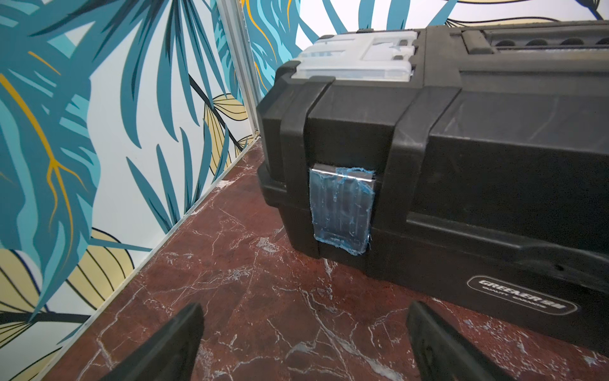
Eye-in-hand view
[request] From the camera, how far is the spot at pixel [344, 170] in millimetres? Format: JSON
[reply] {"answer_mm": 141}
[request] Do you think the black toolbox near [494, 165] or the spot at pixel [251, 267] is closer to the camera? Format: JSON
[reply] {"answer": "black toolbox near [494, 165]"}
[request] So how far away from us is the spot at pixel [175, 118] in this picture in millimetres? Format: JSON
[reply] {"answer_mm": 349}
